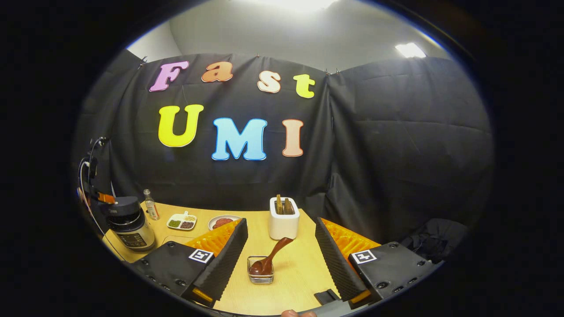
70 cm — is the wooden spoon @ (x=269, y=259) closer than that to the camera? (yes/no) Yes.
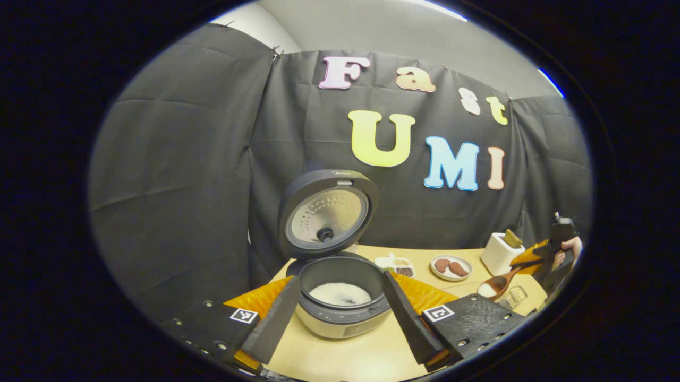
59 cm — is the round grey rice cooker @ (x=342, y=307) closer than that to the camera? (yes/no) Yes.
